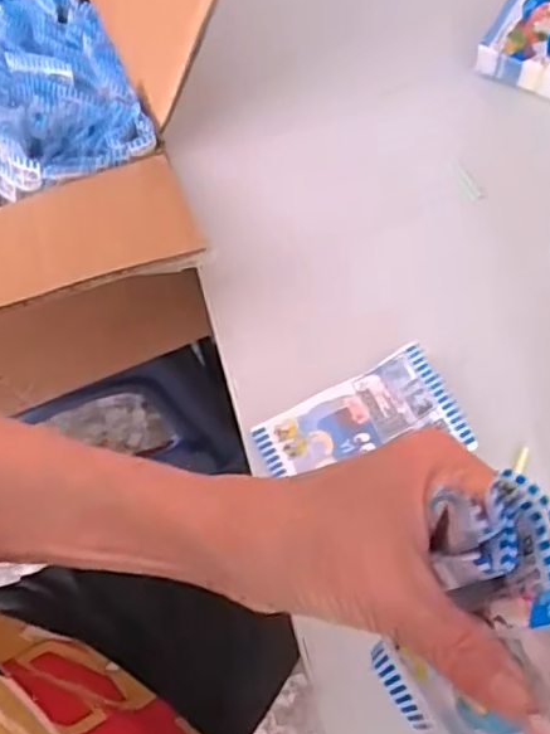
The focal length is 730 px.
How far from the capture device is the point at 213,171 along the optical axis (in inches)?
19.90

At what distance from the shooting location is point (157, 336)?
66.7cm

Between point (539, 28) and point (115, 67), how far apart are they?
11.95 inches

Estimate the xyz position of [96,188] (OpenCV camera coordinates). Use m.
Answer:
(-0.119, -0.120, 0.491)

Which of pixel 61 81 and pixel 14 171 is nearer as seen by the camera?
pixel 14 171

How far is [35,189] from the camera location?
49.2 cm

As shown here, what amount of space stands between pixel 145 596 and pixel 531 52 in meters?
0.46

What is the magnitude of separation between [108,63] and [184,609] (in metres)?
0.40

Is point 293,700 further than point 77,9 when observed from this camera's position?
Yes

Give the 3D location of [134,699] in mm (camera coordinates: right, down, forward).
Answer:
(-82, 194, 440)

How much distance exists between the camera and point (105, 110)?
516 mm

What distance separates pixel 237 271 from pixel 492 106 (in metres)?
0.21

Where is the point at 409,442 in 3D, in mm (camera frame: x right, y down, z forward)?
(47, 26, 255)

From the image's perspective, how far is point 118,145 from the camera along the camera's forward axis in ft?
1.61

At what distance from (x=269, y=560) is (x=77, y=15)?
51.1cm

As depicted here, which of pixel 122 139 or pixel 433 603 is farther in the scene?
pixel 122 139

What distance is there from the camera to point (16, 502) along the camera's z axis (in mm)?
280

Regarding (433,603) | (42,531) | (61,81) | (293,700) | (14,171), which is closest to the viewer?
(433,603)

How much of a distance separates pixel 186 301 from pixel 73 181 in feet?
0.53

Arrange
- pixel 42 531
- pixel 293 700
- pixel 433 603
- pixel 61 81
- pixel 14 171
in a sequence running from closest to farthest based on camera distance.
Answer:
pixel 433 603 → pixel 42 531 → pixel 14 171 → pixel 61 81 → pixel 293 700

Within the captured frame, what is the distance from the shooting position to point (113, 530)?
10.62 inches

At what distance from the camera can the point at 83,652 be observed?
17.53 inches

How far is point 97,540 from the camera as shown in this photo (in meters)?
0.27
